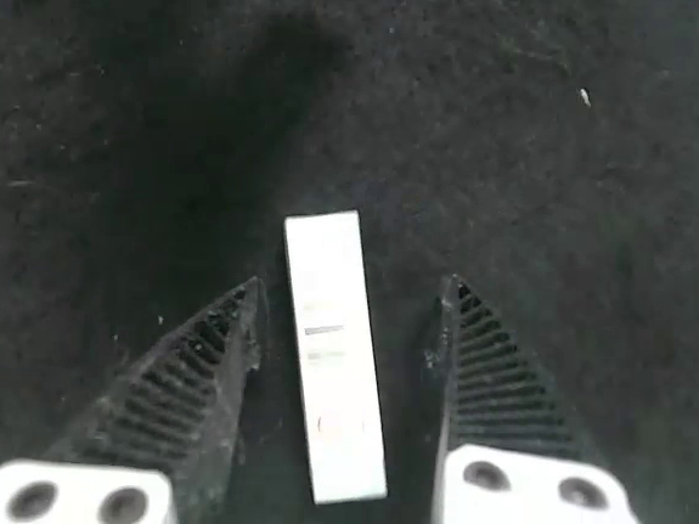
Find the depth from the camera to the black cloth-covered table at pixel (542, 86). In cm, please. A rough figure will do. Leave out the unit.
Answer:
15
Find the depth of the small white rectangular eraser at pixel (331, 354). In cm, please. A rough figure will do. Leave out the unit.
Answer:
13
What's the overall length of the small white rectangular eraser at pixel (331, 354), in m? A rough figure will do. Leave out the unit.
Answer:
0.06
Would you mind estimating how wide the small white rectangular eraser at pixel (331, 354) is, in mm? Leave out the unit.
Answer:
17
